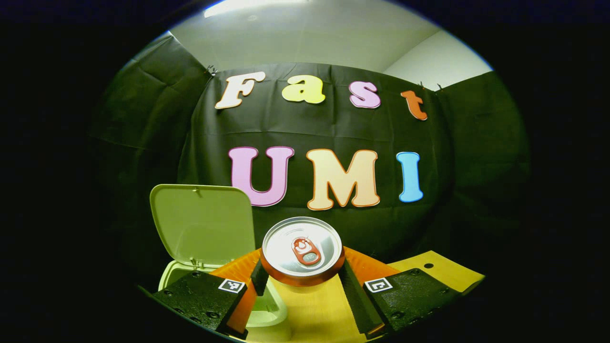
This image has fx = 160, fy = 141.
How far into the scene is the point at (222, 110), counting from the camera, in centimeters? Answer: 66.3 centimeters.
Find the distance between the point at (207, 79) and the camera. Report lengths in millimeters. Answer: 647 millimeters, roughly.
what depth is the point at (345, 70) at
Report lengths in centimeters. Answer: Looks like 70.7 centimeters.
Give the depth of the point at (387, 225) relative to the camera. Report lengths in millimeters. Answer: Around 601 millimeters.
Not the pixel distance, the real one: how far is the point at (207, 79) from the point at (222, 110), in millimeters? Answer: ~384 millimeters
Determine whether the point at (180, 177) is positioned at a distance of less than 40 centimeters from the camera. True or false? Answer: false
